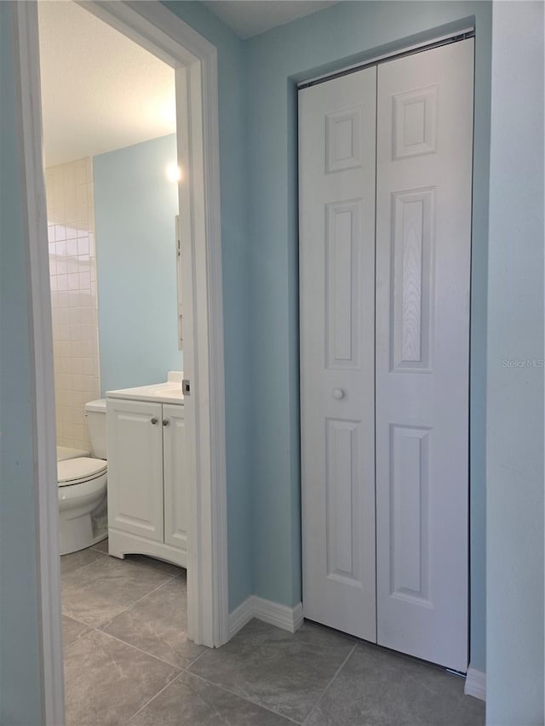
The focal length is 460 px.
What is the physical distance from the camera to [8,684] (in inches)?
40.8

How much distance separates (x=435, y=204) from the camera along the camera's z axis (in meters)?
1.54

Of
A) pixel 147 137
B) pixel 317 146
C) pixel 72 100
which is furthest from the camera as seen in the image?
pixel 147 137

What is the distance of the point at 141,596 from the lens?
2.12m

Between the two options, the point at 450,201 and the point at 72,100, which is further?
the point at 72,100

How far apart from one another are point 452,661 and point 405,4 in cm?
220

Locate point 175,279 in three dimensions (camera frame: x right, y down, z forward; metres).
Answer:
(-0.56, -0.48, 2.68)

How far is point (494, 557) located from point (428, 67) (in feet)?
4.93

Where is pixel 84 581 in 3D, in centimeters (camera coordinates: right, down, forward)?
(-92, 107, 226)

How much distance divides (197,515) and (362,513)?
62cm

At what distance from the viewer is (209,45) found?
1627 millimetres

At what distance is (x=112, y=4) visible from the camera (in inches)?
51.8

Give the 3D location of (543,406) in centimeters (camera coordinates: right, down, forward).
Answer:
(44, 7, 75)

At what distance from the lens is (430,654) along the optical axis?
1.63m

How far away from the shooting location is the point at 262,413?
1894mm

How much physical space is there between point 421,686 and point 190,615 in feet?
2.82

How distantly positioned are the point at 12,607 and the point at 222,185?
145 centimetres

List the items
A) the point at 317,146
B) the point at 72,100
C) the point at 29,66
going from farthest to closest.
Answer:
the point at 72,100
the point at 317,146
the point at 29,66

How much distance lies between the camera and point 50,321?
1135mm

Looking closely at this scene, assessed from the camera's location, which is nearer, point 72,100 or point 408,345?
point 408,345

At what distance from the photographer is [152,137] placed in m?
2.71

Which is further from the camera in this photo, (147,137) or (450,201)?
(147,137)

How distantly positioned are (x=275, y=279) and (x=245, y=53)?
899 millimetres
